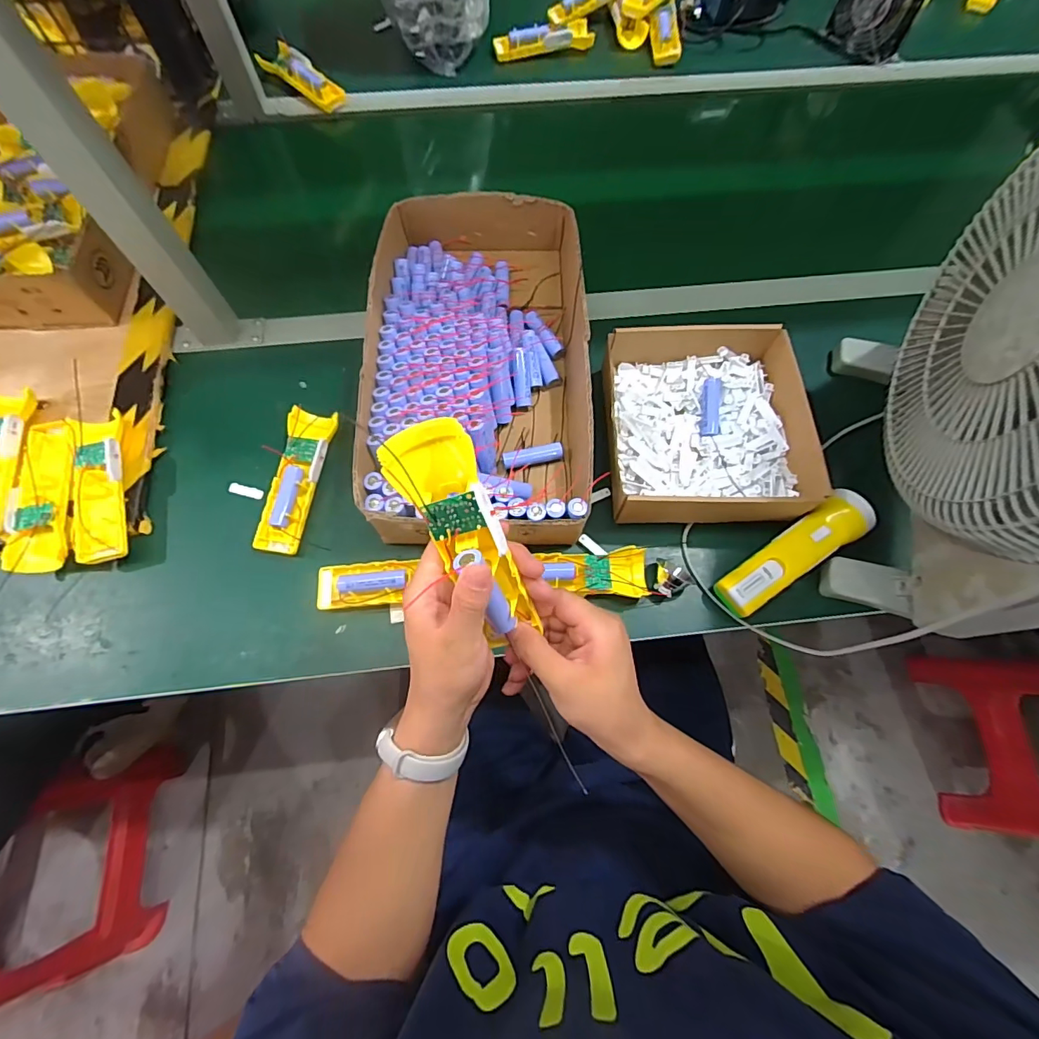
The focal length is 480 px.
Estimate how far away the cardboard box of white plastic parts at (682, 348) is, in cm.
52.9
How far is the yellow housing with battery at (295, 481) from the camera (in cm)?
51.8
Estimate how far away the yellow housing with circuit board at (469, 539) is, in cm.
30.0
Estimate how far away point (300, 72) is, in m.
0.752
